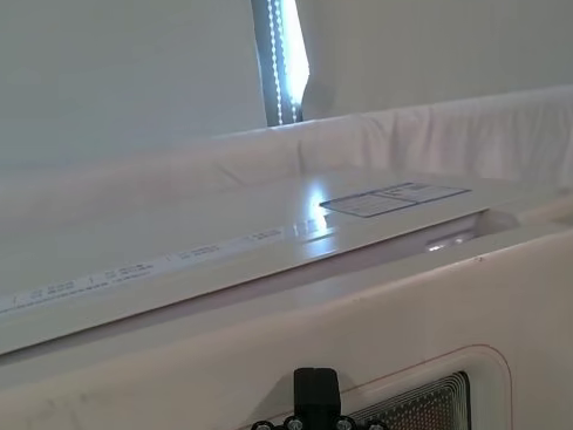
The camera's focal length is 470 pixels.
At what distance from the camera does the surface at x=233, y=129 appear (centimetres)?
75.8 centimetres
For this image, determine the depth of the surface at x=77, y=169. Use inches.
17.6 inches
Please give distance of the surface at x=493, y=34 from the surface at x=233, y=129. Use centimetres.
55.3 centimetres
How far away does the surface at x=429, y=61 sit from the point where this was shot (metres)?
0.865 metres
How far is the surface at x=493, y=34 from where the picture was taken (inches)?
35.4 inches
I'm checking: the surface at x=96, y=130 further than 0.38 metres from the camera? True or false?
True
